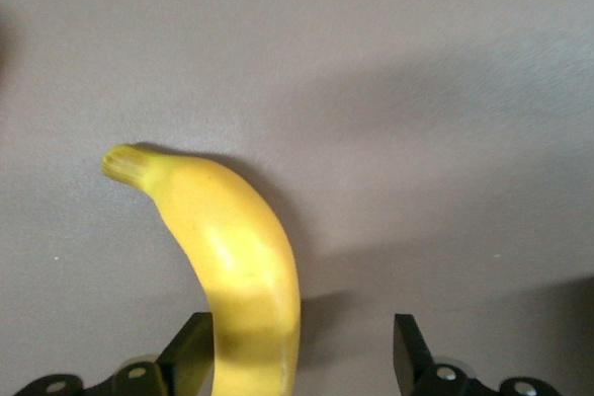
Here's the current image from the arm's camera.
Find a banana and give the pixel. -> (x=238, y=249)
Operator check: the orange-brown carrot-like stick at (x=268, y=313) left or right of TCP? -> orange-brown carrot-like stick not found
